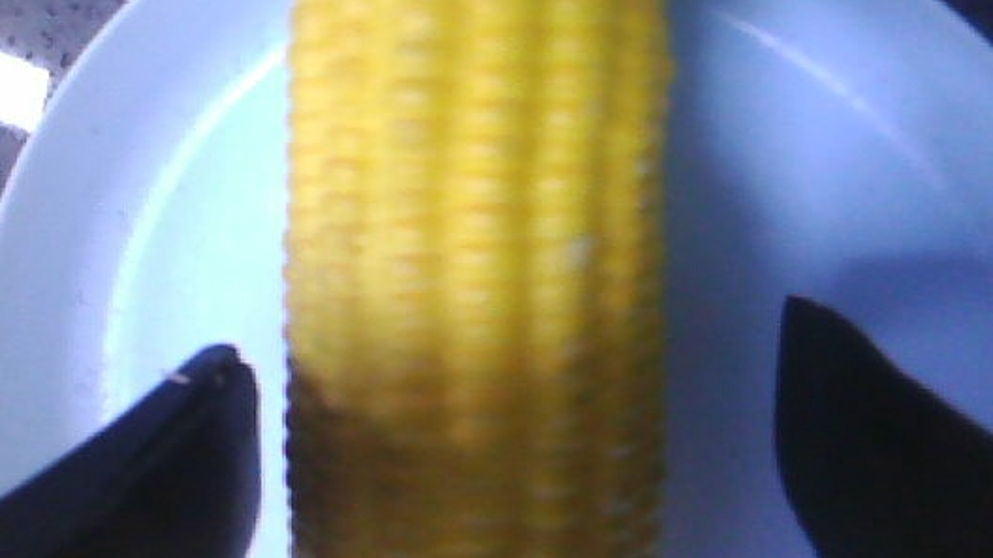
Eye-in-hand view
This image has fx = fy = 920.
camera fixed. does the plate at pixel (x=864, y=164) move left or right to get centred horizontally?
Left
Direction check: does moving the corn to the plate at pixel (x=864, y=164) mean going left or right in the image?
Right
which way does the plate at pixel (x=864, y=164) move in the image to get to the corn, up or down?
Up
